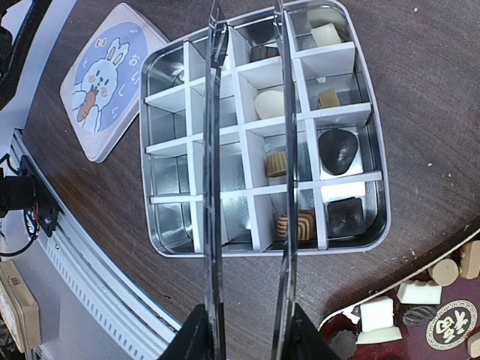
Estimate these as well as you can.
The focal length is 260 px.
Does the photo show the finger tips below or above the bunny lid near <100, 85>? below
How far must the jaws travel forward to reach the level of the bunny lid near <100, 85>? about 25.9 centimeters
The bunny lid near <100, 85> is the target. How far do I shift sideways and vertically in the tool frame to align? 19.8 centimeters to the left, 8.4 centimeters up
